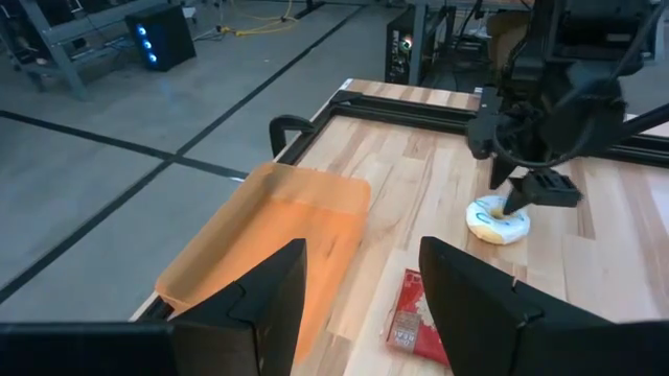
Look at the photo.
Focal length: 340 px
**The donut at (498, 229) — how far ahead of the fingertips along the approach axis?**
Approximately 0.320 m

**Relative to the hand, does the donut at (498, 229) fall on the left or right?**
Right

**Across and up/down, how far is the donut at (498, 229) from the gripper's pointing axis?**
Right 0.209 m / down 0.151 m

